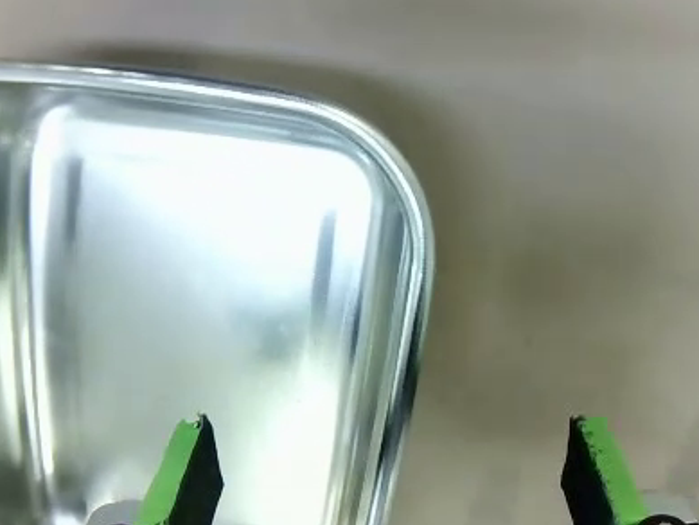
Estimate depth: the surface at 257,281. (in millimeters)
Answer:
Estimated at 176 millimeters.
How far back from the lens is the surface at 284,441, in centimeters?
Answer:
Looks like 18.8 centimeters.
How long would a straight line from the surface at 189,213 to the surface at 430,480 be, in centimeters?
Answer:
Estimated: 10.6 centimeters.
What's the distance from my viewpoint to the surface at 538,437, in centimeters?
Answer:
Looks like 18.3 centimeters.
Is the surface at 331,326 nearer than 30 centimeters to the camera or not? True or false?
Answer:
true
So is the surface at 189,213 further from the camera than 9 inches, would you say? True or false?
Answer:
false
